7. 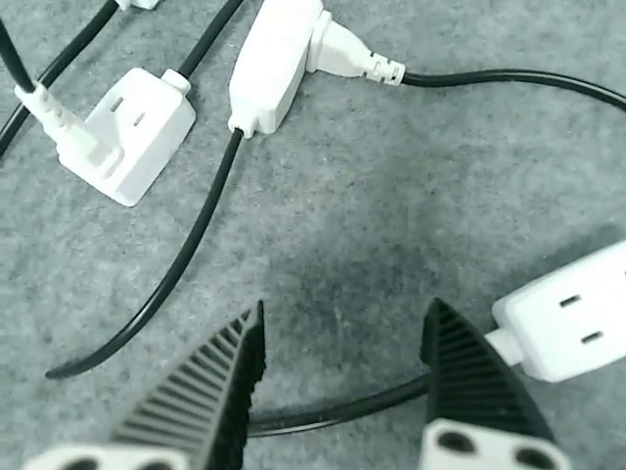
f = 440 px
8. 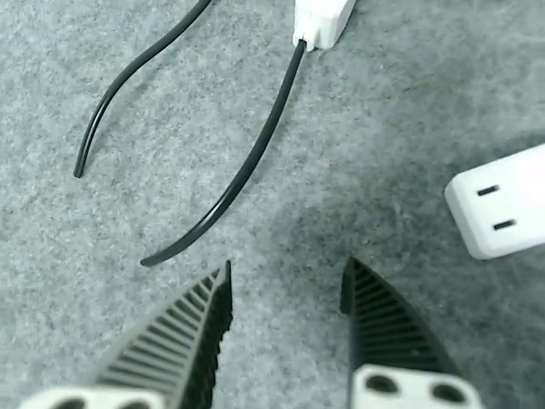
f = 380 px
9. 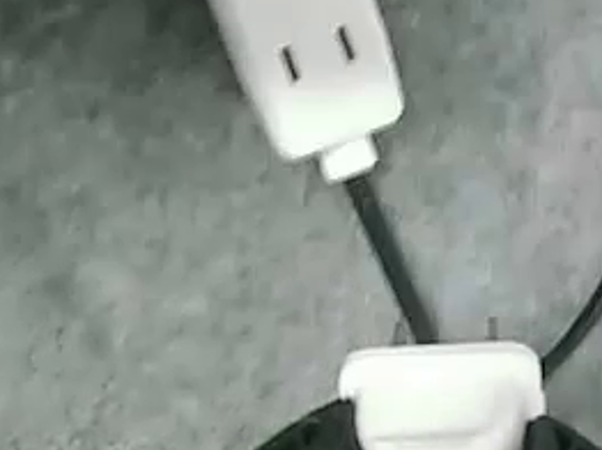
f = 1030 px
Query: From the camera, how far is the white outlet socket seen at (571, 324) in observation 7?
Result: About 135 mm
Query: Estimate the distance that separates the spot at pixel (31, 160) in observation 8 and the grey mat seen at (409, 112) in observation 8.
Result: About 193 mm
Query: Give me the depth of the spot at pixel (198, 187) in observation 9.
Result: About 232 mm
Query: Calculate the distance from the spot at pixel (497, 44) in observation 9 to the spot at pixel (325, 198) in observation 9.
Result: About 54 mm
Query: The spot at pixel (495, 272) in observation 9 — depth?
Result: About 244 mm
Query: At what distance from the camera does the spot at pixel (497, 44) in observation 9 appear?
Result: About 238 mm
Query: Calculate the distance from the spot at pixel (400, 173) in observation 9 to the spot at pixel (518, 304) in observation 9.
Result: About 43 mm
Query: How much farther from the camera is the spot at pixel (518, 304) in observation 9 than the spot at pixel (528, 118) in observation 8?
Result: 101 mm
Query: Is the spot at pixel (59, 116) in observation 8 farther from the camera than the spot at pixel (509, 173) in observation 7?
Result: Yes
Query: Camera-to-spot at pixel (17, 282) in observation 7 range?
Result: About 180 mm
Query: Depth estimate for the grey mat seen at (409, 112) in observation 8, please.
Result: About 158 mm
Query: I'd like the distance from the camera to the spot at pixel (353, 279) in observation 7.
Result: About 165 mm
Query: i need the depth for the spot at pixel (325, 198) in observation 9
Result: About 237 mm
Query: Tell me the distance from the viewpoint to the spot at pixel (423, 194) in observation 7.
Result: About 169 mm
